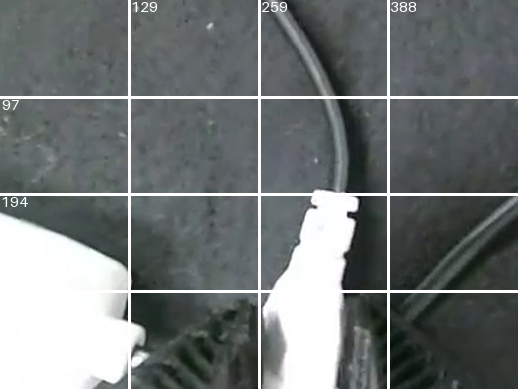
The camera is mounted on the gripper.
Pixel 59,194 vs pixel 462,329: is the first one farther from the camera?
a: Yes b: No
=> a: Yes
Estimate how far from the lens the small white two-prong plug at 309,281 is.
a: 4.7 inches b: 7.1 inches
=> a: 4.7 inches
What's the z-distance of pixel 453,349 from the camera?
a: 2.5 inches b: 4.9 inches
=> b: 4.9 inches
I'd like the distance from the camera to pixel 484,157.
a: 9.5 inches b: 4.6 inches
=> b: 4.6 inches
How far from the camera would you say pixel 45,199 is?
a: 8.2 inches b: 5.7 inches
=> b: 5.7 inches
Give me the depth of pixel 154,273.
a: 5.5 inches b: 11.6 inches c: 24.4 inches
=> a: 5.5 inches
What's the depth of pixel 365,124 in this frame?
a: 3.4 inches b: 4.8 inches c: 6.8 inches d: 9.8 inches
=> b: 4.8 inches
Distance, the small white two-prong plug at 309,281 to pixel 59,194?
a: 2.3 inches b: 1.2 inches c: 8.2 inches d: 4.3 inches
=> a: 2.3 inches
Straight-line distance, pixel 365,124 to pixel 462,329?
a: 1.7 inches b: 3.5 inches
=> a: 1.7 inches
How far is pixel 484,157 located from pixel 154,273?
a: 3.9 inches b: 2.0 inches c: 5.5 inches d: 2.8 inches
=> d: 2.8 inches
